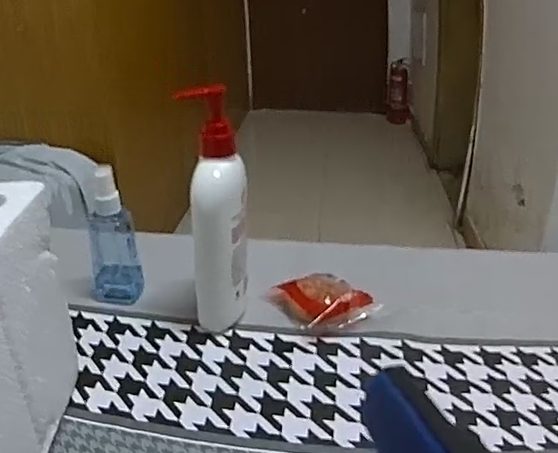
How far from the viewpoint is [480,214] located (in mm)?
1986

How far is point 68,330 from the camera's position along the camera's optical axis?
0.356 m

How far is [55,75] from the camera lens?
1.401m

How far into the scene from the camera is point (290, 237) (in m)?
2.190

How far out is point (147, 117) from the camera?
1795mm

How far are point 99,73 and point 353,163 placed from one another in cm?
184.1

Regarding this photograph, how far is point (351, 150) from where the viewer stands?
316.2 cm

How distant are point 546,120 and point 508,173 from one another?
35.4 cm

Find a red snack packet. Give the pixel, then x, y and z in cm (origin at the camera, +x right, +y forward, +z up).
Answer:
(320, 298), at (3.7, 44.9, -6.1)

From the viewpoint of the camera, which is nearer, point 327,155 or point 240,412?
point 240,412

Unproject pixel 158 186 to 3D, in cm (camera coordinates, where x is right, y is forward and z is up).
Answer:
(-46.0, 196.7, 15.3)

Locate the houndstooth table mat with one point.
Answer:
(316, 389)

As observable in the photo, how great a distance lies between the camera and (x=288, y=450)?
32.9 cm

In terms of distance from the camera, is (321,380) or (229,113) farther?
(229,113)

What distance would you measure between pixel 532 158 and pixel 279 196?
4.459 ft

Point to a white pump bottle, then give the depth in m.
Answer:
(219, 225), 0.395 m

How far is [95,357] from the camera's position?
1.316 feet

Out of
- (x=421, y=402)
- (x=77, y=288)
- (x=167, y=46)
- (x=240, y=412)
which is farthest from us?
(x=167, y=46)

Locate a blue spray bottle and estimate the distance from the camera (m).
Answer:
[114,248], 0.452 m

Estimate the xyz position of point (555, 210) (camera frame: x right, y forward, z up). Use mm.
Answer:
(780, 1309, 39)

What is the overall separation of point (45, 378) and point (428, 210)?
7.615 ft
